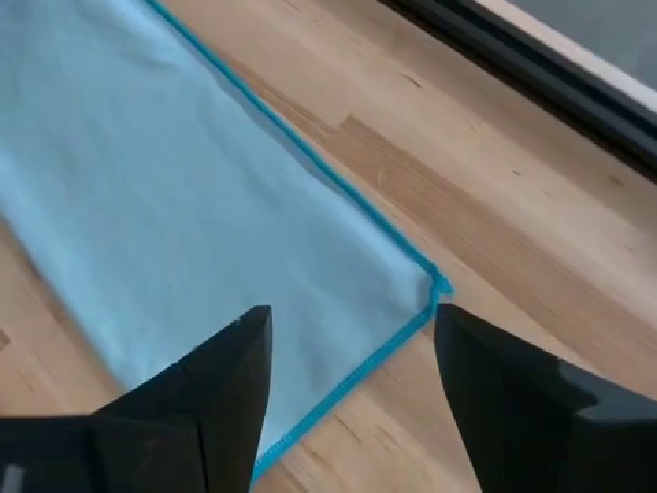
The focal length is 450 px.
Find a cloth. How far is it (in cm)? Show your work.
Pixel: (185, 218)
Endpoints: (58, 292), (249, 92)
Size in pixels = sqrt((249 - 58)^2 + (292 - 92)^2) = 277 px
Physical size ≈ 17.9 cm
Distance = focal length * physical size / size in pixels = 450 * 17.9 / 277 = 29.1 cm
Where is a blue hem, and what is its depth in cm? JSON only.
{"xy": [440, 288], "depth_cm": 24.5}
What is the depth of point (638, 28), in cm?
25.4
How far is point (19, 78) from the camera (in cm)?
32.5
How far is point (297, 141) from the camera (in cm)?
27.8
